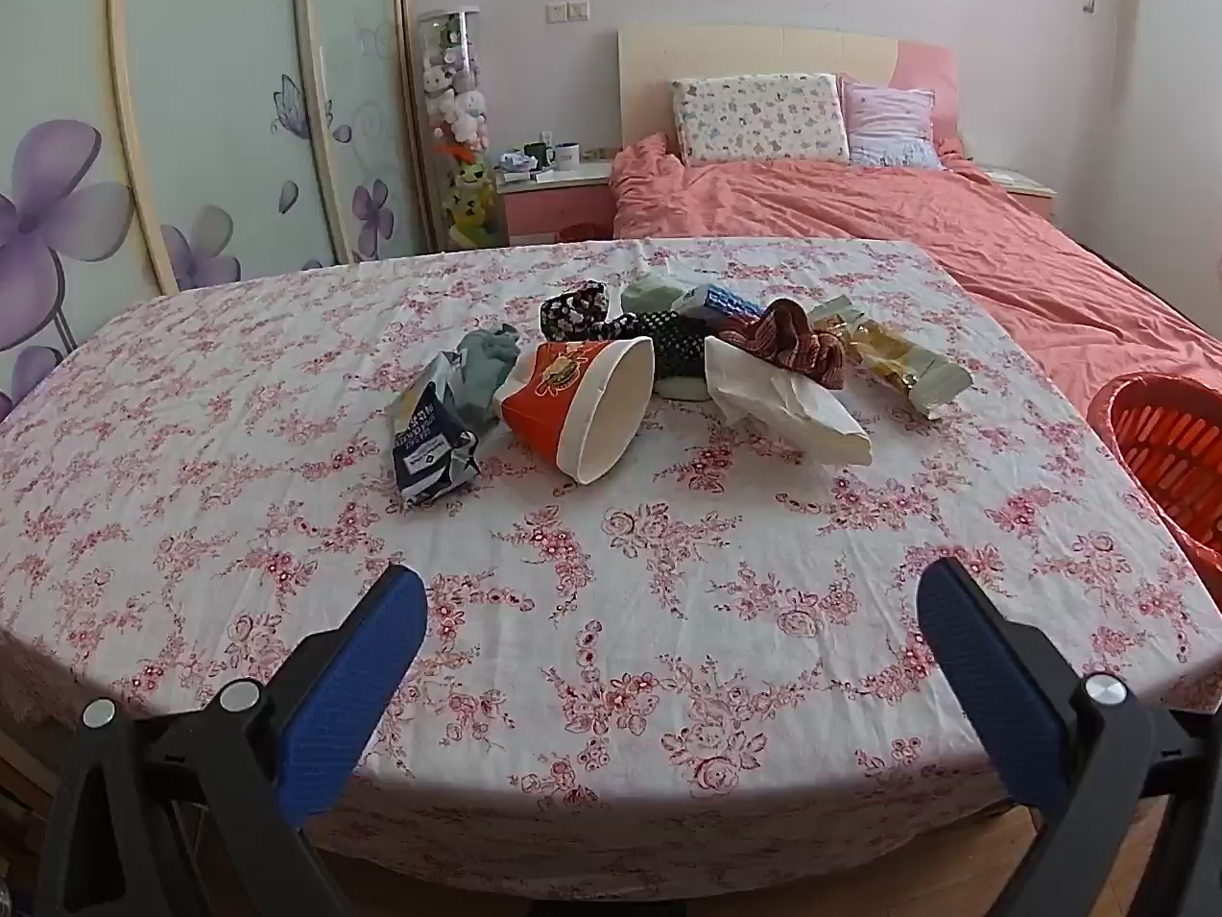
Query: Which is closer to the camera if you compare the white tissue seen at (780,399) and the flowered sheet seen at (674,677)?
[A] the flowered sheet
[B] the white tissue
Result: [A] the flowered sheet
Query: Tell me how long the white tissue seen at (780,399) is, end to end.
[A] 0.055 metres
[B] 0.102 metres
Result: [B] 0.102 metres
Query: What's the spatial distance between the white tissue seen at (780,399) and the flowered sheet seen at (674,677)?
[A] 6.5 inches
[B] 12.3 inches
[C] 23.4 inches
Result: [A] 6.5 inches
